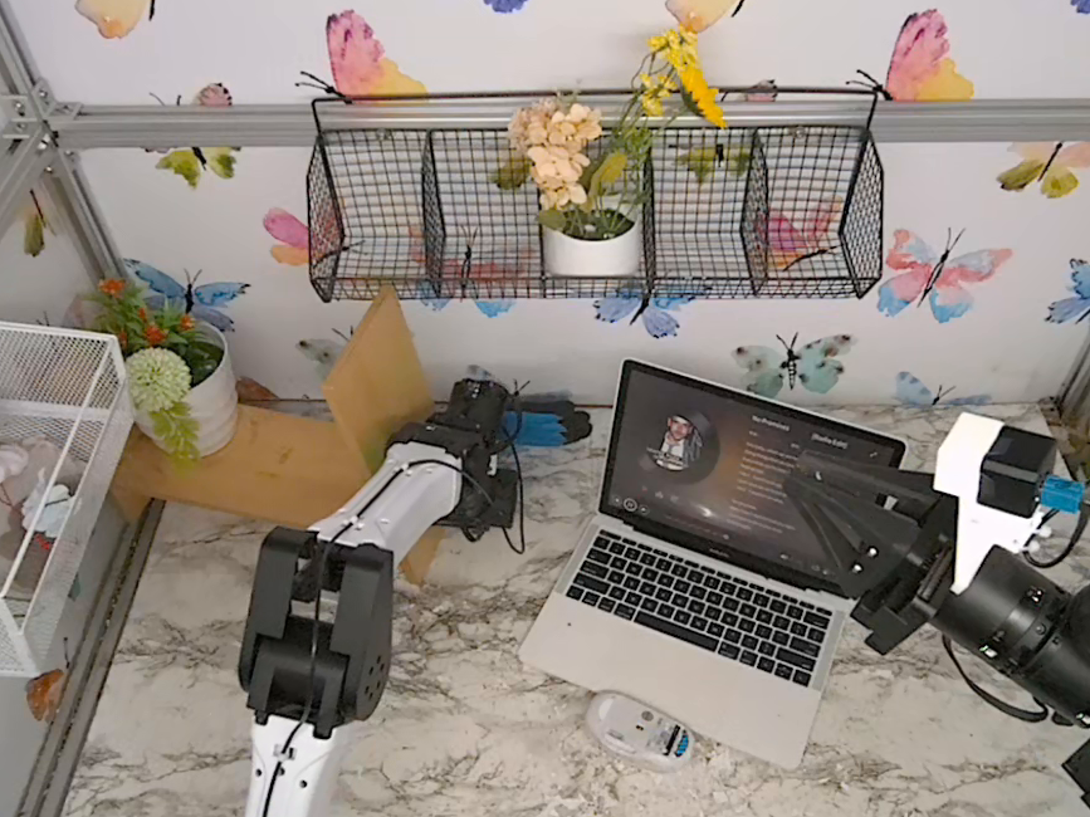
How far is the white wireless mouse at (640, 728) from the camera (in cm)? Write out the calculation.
Endpoints: (588, 707), (691, 749)
True size ≈ 10.8 cm
Size in pixels = √((691 - 588)² + (749 - 707)²) = 111 px
Focal length ≈ 950 px
Depth = focal length × true size / size in pixels = 950 × 10.8 / 111 = 92.4 cm
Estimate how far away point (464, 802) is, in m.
0.903
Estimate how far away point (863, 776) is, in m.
0.921
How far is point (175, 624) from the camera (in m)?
1.031
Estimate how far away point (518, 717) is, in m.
0.959
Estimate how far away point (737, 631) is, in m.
1.011
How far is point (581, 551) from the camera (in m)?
1.080
